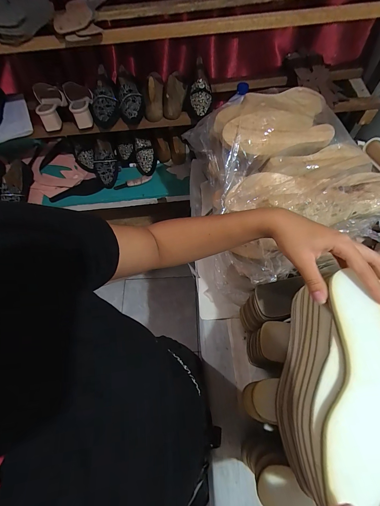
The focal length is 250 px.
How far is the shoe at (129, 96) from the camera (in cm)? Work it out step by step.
Edges: (123, 67), (131, 126)
True span parallel to the image plane: about 19.3 cm
Span in pixels = sqrt((131 - 123)^2 + (126 - 67)^2) = 60 px
Distance = focal length * true span / span in pixels = 250 * 19.3 / 60 = 80.4 cm
